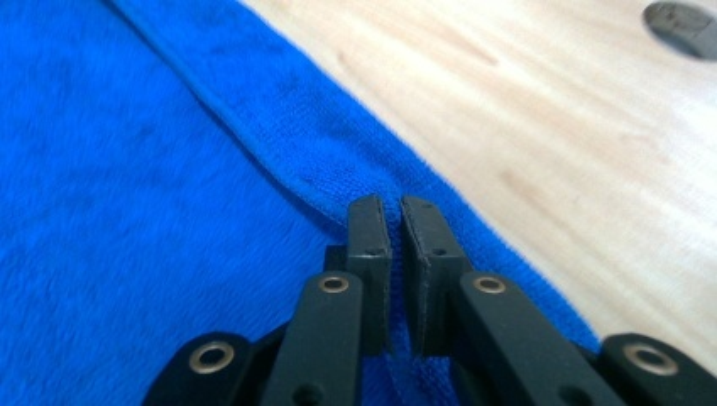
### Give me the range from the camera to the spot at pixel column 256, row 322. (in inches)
3.6 in

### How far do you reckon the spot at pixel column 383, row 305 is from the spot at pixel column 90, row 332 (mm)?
69 mm

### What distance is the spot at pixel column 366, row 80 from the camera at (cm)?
16.5 cm

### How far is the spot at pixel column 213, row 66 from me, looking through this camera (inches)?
5.9 in

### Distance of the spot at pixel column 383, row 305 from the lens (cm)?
7.7 cm

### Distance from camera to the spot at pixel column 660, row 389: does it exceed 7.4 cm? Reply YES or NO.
NO

